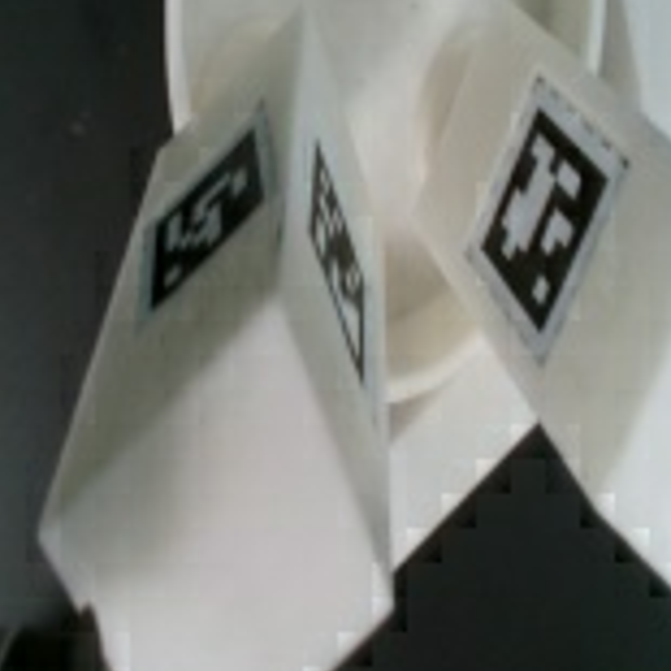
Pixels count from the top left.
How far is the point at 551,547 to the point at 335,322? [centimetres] About 15.2 cm.
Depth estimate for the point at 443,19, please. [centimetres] About 17.4 cm from the camera.
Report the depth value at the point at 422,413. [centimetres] Close to 18.0 cm.
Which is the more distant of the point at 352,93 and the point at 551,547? The point at 551,547, I'd say.
